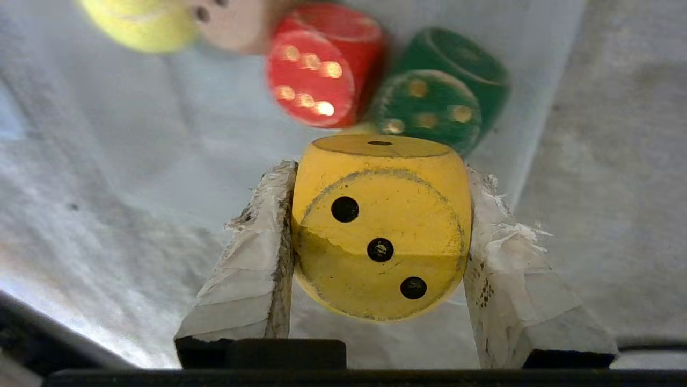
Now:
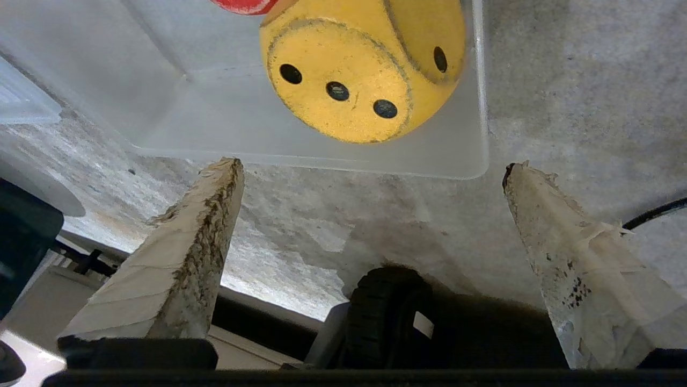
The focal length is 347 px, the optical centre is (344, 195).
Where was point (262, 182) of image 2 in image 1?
[225, 253]
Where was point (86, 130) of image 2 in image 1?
[43, 154]
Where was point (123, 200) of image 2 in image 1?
[41, 233]
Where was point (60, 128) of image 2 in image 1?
[12, 144]
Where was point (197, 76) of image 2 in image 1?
[207, 143]
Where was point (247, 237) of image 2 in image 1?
[179, 304]
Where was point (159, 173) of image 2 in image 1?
[108, 216]
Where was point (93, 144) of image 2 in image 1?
[43, 169]
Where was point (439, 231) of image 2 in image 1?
[391, 338]
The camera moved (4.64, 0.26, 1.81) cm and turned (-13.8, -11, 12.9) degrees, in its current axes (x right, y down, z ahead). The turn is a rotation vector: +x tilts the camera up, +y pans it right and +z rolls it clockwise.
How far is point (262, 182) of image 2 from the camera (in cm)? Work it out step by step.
Same point in image 1: (225, 253)
Lens distortion: small
With the camera's turn undone = (225, 253) rotated by (13.8, 11, -12.9) degrees = (303, 185)
Shift in x = 303 − 262 = 41 px
Pixels from centre = 303 − 344 = -41 px
Depth = (focal length × move right − pixels from centre × move ahead) ÷ shift = (347 × 4.64 − (-41) × 1.81) ÷ 41 = (1610.08 − (-74.21)) ÷ 41 = 1684.29 ÷ 41 = 41.1 cm
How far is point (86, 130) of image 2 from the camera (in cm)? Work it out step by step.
Same point in image 1: (43, 154)
Lens distortion: small
With the camera's turn undone = (43, 154) rotated by (13.8, 11, -12.9) degrees = (127, 133)
Shift in x = 127 − 86 = 41 px
Pixels from centre = 127 − 344 = -217 px
Depth = (focal length × move right − pixels from centre × move ahead) ÷ shift = (347 × 4.64 − (-217) × 1.81) ÷ 41 = (1610.08 − (-392.77)) ÷ 41 = 2002.85 ÷ 41 = 48.8 cm
